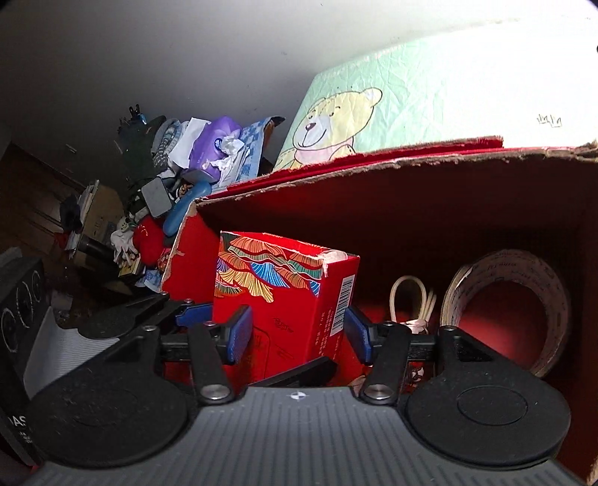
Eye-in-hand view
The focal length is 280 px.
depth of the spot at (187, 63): 52.8 centimetres
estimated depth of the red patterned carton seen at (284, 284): 12.4 centimetres
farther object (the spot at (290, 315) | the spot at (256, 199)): the spot at (256, 199)
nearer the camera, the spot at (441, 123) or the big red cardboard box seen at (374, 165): the big red cardboard box seen at (374, 165)
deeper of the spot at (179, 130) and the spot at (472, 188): the spot at (179, 130)
